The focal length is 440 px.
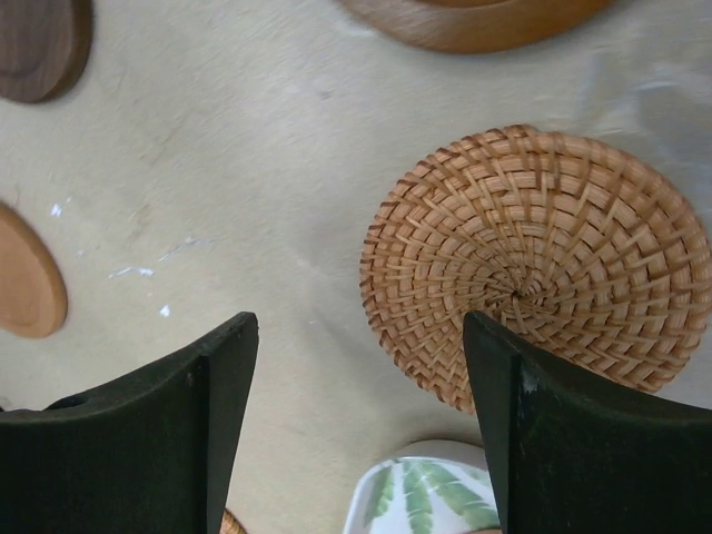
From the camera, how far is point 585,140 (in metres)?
0.116

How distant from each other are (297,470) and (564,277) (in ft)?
0.573

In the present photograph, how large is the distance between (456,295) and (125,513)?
110 millimetres

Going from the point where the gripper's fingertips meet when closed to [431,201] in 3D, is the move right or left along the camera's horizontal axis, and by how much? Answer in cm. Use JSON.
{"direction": "right", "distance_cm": 2.3}

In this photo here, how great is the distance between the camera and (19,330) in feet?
0.858

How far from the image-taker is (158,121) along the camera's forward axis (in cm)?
16.6

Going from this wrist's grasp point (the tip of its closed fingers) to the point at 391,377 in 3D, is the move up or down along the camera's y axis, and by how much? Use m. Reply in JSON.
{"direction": "down", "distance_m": 0.028}

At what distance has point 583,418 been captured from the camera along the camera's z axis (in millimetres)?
68

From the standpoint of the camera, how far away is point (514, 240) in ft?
0.438

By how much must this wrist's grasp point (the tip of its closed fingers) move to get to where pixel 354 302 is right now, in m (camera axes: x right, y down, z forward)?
(-0.002, -0.004, 0.021)

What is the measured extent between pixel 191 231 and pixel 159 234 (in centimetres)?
1.9

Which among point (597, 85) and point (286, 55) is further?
point (286, 55)

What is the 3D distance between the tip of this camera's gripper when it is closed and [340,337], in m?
0.034

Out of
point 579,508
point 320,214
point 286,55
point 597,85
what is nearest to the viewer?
point 579,508

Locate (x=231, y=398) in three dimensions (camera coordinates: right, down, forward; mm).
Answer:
(-36, 35, 120)

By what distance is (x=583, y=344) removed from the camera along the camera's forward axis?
13.6 cm

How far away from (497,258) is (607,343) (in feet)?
0.137

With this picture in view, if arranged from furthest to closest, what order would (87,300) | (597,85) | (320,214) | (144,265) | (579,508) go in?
1. (87,300)
2. (144,265)
3. (320,214)
4. (597,85)
5. (579,508)

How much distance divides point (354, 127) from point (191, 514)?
0.114 m

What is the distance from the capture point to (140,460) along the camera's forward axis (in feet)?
0.235

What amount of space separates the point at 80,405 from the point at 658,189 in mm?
138

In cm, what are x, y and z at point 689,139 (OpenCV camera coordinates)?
(8.3, -3.4, 11.0)

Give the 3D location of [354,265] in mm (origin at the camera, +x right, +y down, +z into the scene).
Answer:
(-3, -3, 163)

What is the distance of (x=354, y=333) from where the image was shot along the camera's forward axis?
6.97 inches

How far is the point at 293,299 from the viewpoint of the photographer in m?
0.181

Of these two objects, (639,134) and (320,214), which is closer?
(639,134)

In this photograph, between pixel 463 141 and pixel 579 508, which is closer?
pixel 579 508
